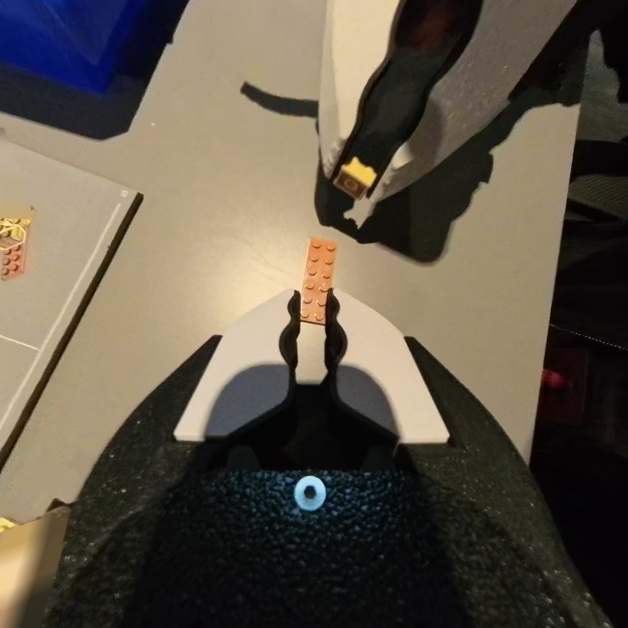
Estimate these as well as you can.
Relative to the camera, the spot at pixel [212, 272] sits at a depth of 143 mm.
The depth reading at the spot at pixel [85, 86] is 148 mm.
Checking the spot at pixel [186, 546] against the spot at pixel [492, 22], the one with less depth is the spot at pixel [186, 546].
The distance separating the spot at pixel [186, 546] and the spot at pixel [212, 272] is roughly 122 mm.
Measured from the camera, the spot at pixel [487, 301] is 157 mm away.
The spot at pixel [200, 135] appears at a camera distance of 154 mm.
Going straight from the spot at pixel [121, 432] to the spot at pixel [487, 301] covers 180 mm.
